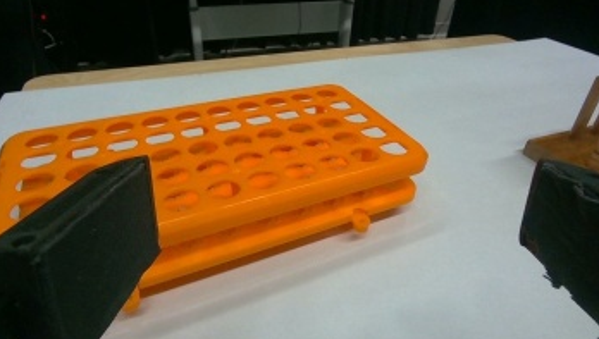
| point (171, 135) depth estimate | 26.4 cm. |
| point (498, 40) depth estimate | 68.1 cm. |
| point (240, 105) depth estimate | 28.4 cm. |
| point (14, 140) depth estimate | 23.3 cm. |
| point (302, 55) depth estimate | 57.2 cm. |
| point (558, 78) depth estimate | 49.1 cm. |
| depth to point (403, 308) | 20.1 cm. |
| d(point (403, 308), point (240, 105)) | 17.9 cm. |
